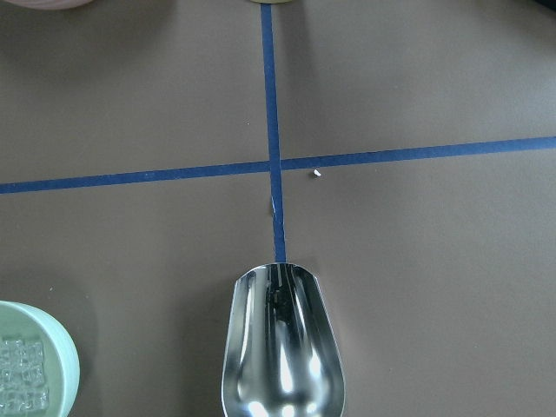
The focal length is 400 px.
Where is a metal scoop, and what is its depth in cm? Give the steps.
Position in the image: (282, 367)
Opposite edges: (227, 340), (334, 340)
Apparent size = 334 − 227 = 107 px
Physical size ≈ 8.9 cm
Depth = focal length × physical size ÷ apparent size = 400 × 8.9 ÷ 107 = 33.3 cm
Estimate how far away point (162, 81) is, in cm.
38.9
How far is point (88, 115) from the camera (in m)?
0.395
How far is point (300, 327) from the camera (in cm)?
33.5
